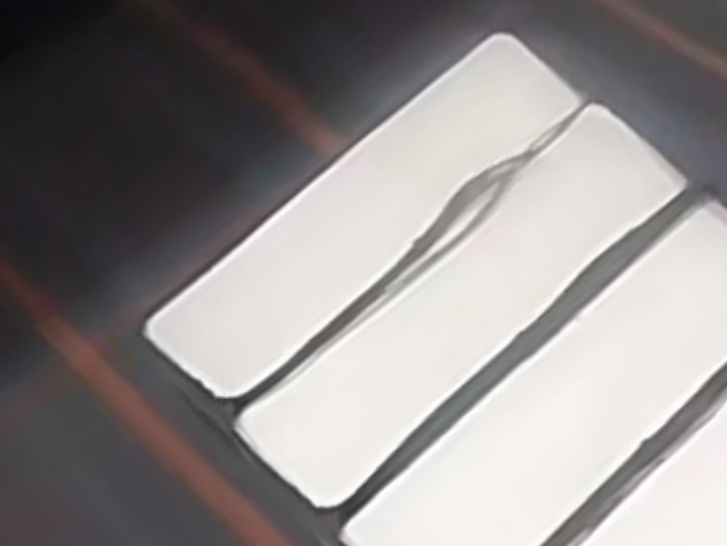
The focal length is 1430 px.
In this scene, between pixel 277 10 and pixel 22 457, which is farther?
pixel 277 10

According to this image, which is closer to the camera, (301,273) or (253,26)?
(301,273)

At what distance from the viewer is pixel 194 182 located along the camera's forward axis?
1.939ft

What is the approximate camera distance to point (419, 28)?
0.633m

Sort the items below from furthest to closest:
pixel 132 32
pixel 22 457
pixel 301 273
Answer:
pixel 132 32, pixel 301 273, pixel 22 457

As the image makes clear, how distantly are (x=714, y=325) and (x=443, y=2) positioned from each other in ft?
0.637

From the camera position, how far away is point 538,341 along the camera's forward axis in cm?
54.5

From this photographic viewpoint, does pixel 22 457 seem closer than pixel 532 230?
Yes

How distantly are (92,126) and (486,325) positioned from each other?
0.190 metres

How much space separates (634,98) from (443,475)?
0.615ft

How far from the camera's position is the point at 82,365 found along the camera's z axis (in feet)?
1.726

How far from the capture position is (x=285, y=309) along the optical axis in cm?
55.1

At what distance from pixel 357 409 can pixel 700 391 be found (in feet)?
0.406

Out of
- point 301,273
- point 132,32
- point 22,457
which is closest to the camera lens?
point 22,457

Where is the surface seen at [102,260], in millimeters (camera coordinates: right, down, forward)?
(-103, -5, 562)

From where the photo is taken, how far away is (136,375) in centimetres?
52.8

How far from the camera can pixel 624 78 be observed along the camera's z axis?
0.603 meters

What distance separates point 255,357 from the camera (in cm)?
53.9

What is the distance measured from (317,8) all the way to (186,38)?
0.060 meters

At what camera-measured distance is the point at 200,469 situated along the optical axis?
1.660ft

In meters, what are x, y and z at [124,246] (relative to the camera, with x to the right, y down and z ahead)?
(-0.096, -0.011, 0.568)

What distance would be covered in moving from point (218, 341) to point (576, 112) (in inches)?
6.91

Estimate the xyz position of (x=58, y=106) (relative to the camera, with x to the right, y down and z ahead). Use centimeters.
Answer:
(-13.0, -7.1, 60.7)
